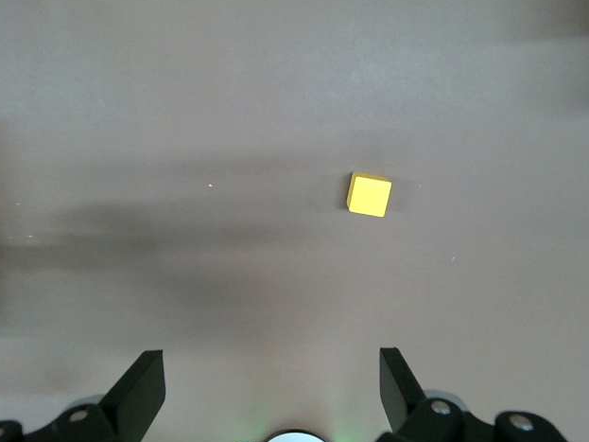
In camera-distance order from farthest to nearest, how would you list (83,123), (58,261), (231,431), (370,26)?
(231,431) → (58,261) → (83,123) → (370,26)

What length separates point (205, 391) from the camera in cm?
66.0

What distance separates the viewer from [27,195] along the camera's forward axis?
1.873 ft

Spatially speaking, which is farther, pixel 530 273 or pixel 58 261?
pixel 58 261

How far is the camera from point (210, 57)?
50.0 centimetres

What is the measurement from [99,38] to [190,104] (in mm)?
149

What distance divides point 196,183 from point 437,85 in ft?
1.21

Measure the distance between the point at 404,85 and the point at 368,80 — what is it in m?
0.05

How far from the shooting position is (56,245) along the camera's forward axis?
59.3 centimetres

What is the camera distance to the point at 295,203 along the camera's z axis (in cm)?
55.2

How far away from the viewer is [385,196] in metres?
0.50

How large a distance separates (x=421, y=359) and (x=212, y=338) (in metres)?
0.36

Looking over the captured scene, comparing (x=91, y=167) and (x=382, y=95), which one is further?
(x=91, y=167)

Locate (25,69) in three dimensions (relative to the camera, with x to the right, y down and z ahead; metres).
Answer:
(-0.383, -0.215, 0.517)

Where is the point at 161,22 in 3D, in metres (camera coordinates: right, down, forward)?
(-0.180, -0.268, 0.491)

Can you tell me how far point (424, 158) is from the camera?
524mm

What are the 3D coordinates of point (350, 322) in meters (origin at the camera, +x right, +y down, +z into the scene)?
(0.092, 0.167, 0.604)

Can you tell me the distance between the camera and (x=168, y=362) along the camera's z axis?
0.65 metres

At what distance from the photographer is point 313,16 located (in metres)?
0.48

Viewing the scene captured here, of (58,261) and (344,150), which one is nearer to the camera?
(344,150)

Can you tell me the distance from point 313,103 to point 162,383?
1.426 feet

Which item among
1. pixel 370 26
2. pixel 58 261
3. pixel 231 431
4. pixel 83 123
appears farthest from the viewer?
pixel 231 431

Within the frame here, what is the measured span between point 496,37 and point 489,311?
1.333 feet
